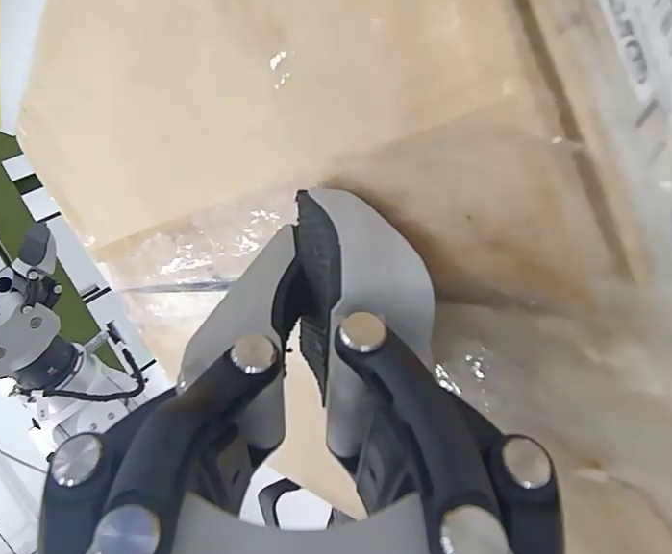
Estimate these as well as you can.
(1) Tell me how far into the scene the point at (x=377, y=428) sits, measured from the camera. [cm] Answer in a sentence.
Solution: The distance from the camera to the point at (x=377, y=428) is 8.2 cm.
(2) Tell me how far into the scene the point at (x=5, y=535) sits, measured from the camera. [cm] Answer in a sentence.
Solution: The distance from the camera to the point at (x=5, y=535) is 531.7 cm.
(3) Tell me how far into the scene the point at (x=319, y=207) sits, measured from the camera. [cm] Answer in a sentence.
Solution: The distance from the camera to the point at (x=319, y=207) is 10.4 cm.
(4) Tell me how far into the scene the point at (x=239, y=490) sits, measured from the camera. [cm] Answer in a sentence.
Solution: The distance from the camera to the point at (x=239, y=490) is 8.4 cm.
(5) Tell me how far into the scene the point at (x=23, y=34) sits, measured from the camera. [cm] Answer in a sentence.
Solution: The distance from the camera to the point at (x=23, y=34) is 240.7 cm.
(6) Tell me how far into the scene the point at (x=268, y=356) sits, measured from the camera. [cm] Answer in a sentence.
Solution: The distance from the camera to the point at (x=268, y=356) is 8.2 cm.
